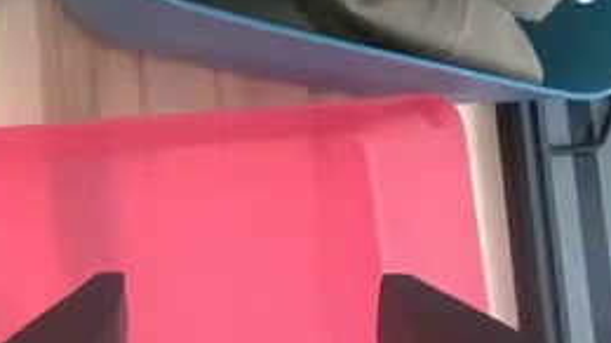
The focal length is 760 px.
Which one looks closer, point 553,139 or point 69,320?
point 69,320

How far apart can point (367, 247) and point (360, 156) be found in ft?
0.17

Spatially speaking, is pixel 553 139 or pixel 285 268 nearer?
pixel 285 268

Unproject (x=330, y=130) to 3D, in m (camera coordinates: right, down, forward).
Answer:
(0.012, -0.022, 0.424)

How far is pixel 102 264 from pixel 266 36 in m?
0.14

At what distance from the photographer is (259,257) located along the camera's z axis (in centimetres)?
39.7

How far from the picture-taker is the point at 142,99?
0.37 meters

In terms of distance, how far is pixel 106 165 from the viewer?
36.0 cm

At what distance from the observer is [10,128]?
334 mm

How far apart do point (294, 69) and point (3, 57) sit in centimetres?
13.5

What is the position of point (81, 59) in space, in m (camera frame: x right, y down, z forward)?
(-0.109, -0.054, 0.358)

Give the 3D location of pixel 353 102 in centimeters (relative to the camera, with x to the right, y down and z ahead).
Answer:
(2.4, -3.8, 42.3)

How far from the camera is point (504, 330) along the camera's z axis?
9.0 centimetres

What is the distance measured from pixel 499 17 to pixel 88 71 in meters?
0.19

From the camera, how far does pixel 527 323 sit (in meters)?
0.48

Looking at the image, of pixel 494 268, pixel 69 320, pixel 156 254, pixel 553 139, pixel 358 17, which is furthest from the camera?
pixel 553 139

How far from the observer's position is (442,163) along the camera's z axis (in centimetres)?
45.9

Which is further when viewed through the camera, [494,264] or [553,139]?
[553,139]

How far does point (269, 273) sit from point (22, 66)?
0.16 metres

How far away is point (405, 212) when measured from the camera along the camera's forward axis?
44.4cm

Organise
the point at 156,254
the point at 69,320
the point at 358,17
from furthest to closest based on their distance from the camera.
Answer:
1. the point at 156,254
2. the point at 358,17
3. the point at 69,320

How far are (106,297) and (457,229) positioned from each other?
1.240 feet

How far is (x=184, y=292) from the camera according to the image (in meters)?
0.37
